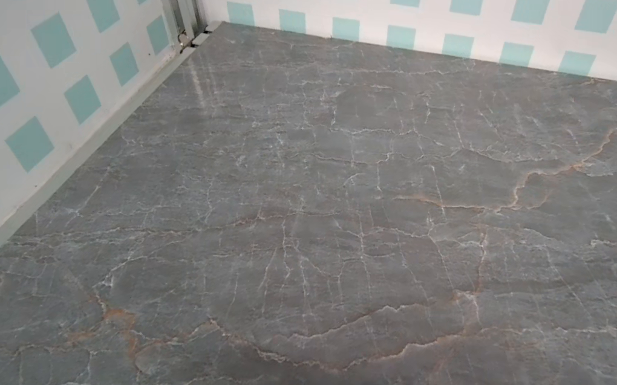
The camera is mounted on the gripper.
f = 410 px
front-most of the spot at pixel (550,62), the spot at pixel (65,368) = spot at pixel (65,368)
farthest of the spot at pixel (596,31) and the spot at pixel (606,262) = spot at pixel (596,31)
distance from the spot at pixel (65,368) to the spot at pixel (355,39) (inches) = 14.7
camera-to-spot at pixel (558,94) distance (inches) = 13.0
